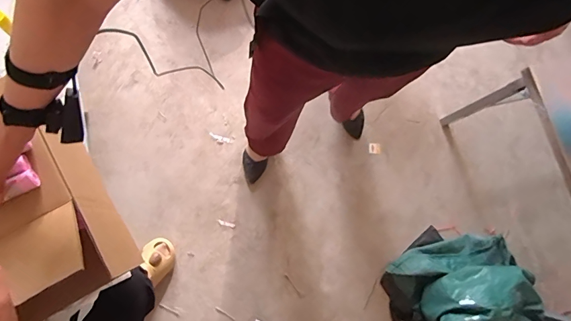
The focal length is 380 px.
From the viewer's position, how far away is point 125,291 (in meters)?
0.87

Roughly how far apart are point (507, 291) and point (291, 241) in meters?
0.69

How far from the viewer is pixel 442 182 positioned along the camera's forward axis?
1580mm

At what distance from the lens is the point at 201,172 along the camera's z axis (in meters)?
1.41

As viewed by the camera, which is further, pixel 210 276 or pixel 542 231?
pixel 542 231

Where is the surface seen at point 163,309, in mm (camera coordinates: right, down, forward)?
(-436, 526, 1312)

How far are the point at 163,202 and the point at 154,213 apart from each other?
5.1 centimetres

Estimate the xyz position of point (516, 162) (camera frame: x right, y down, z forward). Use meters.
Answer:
(0.909, 0.006, 1.638)

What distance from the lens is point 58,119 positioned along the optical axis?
46.1 cm

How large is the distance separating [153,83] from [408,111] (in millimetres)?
1027

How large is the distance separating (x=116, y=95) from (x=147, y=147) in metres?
0.25

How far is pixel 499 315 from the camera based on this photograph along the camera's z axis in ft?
4.16

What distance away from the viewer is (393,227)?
4.905ft

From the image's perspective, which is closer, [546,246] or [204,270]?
[204,270]

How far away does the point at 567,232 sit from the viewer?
1636 mm

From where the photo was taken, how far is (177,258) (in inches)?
52.27

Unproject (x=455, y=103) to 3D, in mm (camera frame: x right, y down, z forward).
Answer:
(672, -234, 1616)

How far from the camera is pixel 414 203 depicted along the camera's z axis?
1541 millimetres

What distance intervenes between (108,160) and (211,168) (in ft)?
1.29

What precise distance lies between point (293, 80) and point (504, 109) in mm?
1274

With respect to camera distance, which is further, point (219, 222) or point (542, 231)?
point (542, 231)
